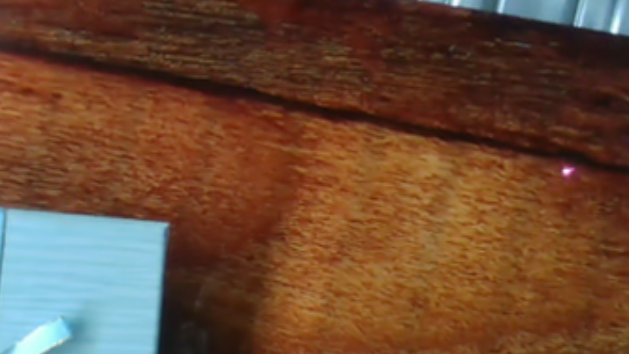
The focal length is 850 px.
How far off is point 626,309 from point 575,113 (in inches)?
3.94

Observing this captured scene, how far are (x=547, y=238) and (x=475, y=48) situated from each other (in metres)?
0.101

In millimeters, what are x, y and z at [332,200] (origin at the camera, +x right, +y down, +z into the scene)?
(9, 12, 428)

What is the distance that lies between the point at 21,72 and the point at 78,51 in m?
0.030

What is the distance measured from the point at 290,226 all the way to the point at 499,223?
10.4cm

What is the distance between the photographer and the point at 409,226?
43.1 centimetres

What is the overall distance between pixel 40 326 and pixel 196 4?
0.183 meters

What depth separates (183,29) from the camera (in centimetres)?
42.7

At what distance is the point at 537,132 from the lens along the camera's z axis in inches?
17.36

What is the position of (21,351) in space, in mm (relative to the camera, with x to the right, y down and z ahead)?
(-117, 70, 329)

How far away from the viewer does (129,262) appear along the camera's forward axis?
0.352m

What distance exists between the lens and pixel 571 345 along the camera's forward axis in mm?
434

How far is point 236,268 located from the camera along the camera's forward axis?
41.9 cm

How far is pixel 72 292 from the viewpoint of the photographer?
1.117 ft

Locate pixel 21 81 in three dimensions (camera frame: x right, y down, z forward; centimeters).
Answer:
(-14.6, -4.8, 41.6)

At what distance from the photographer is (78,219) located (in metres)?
0.345

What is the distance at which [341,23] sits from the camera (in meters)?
0.436

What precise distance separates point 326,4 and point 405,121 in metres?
0.071
